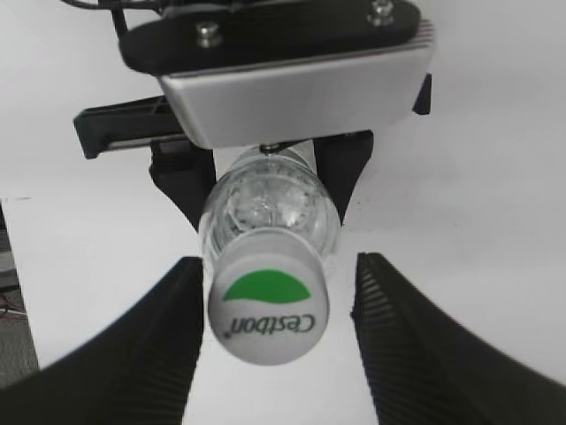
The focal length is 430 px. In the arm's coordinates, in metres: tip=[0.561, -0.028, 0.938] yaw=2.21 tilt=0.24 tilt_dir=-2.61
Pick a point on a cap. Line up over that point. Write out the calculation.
Cap: pixel (266, 305)
Going straight down, the gripper lands at: (281, 287)
Error right in the image ≈ -0.004 m
Error up in the image ≈ 0.001 m
Image right, in the arm's axes = (cos(yaw), sin(yaw)) = (cos(2.21), sin(2.21)) = (-0.597, 0.803)
Image up, in the arm's axes = (-sin(yaw), cos(yaw)) = (-0.803, -0.597)
Move = error right × image right + error up × image up = -0.004 × (-0.597, 0.803) + 0.001 × (-0.803, -0.597) = (0.002, -0.004) m
Target = tip + move = (0.561, -0.028) + (0.002, -0.004) = (0.563, -0.032) m
Length of the move = √(0.002² + (-0.004)²) = 0.004 m
Lined up to begin with (within 0.02 m)? 0.004 < 0.02, so yes
